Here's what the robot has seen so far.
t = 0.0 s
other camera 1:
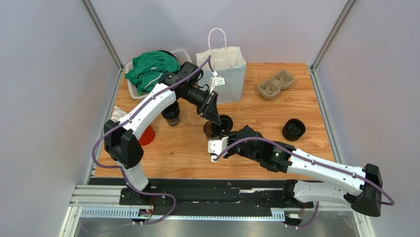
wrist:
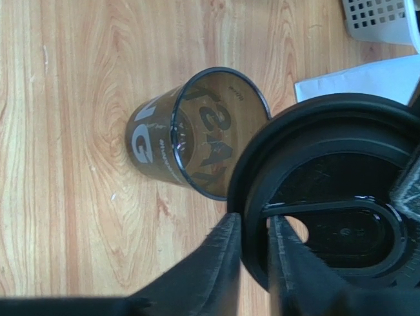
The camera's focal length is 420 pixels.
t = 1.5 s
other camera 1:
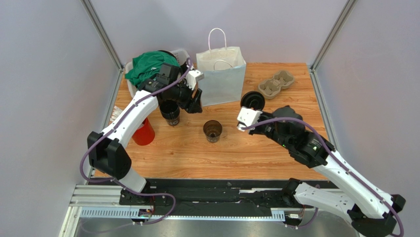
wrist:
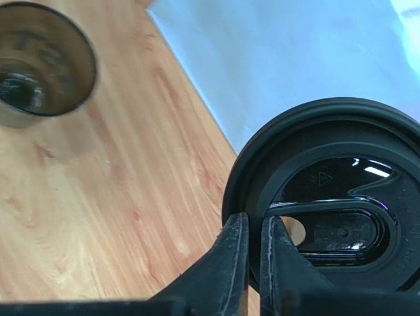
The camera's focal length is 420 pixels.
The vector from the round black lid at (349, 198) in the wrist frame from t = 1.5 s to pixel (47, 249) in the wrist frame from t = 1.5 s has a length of 32.8 centimetres.
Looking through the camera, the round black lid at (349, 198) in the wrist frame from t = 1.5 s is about 14.0 centimetres away.
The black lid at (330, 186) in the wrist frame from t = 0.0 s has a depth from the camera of 13.0 centimetres.
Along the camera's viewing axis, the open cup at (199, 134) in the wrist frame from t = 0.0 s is 35.9 centimetres out.
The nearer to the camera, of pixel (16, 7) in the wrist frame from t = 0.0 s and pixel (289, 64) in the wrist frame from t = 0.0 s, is pixel (16, 7) in the wrist frame from t = 0.0 s.
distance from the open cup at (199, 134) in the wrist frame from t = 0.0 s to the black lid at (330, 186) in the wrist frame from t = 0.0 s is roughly 23.5 centimetres
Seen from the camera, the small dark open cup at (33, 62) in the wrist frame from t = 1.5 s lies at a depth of 39.9 centimetres.
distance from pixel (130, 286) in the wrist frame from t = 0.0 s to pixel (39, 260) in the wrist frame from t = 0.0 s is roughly 7.5 centimetres
